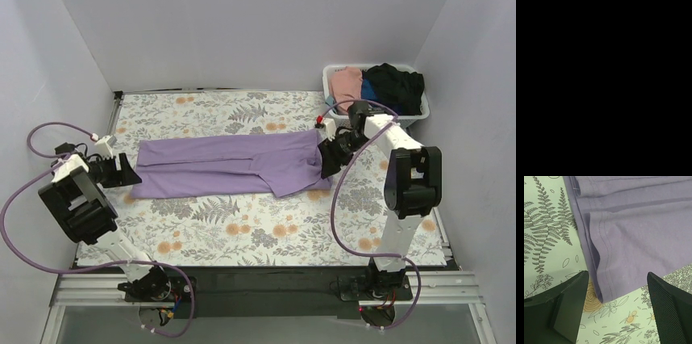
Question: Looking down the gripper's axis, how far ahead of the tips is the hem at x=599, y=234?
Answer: 0.047 meters.

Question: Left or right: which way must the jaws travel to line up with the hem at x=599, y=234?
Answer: Left.

